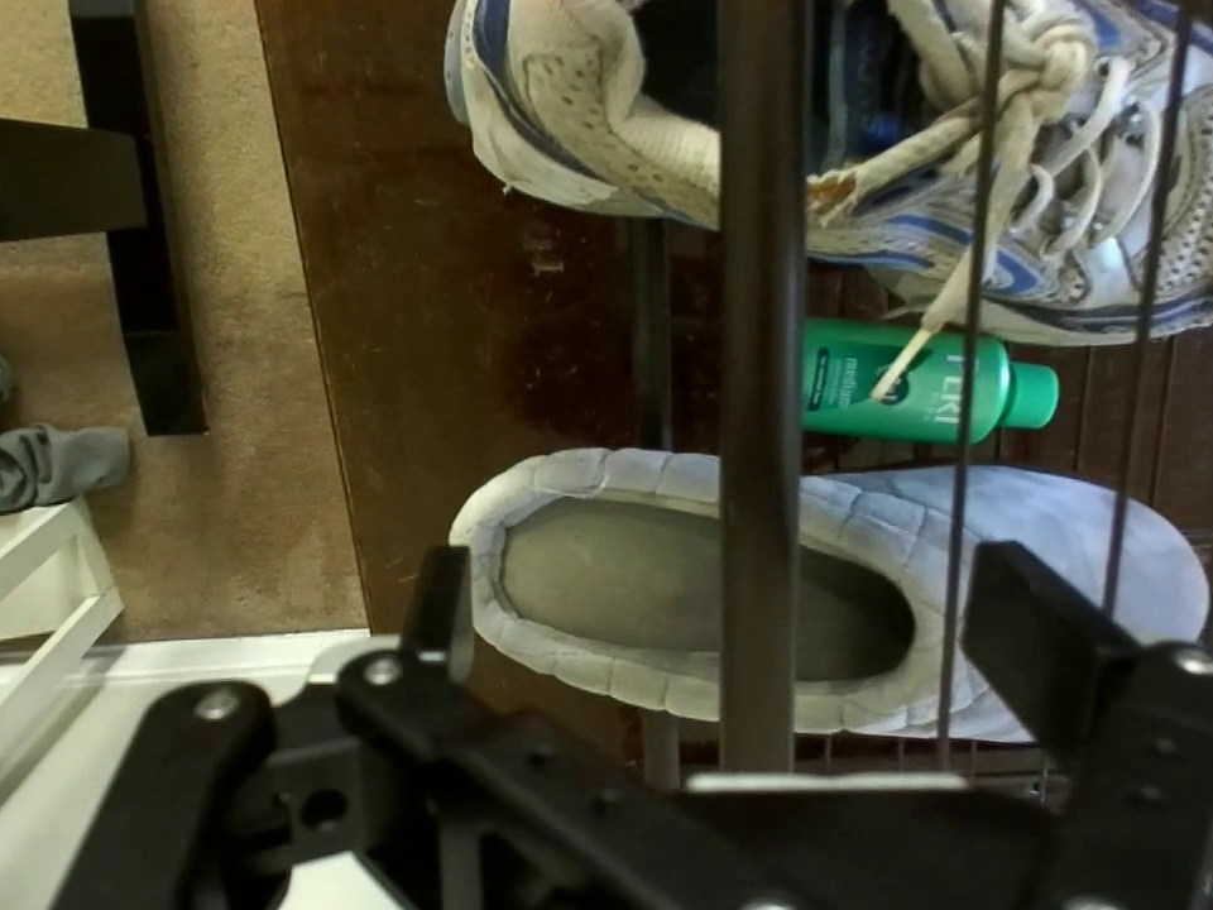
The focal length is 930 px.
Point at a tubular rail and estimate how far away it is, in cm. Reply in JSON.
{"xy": [763, 317], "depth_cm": 15.4}
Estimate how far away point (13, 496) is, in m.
1.290
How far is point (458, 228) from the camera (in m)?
0.456
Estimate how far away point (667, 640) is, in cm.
31.7
